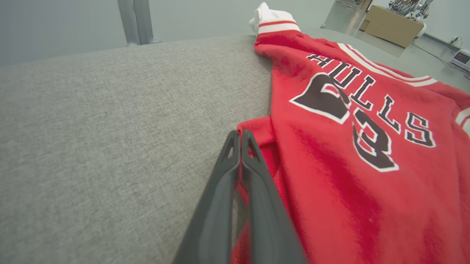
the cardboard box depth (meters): 2.08
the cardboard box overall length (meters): 0.63
